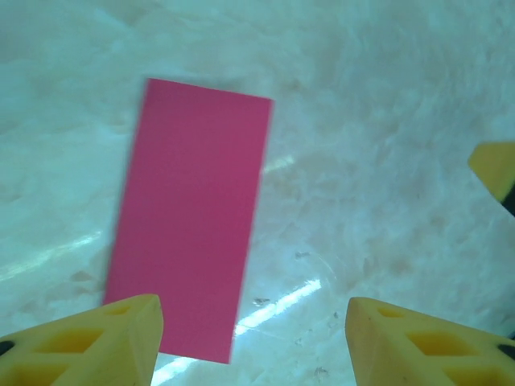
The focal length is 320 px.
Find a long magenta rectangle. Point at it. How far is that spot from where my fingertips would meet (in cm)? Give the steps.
Where the fingertips would meet: pixel (255, 311), depth ≈ 9.4 cm
Long magenta rectangle: pixel (187, 211), depth ≈ 23.7 cm
Ahead = object depth − fingertip depth = 23.7 − 9.4 = 14.3 cm
Right of the fingertips ≈ -5.0 cm
Down from the fingertips ≈ -2.3 cm
Distance = √(ahead² + right² + down²) = √(14.3² + (-5.0)² + (-2.3)²) = 15.3 cm
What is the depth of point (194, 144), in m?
0.241
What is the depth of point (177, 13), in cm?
24.9
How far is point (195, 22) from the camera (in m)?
0.254
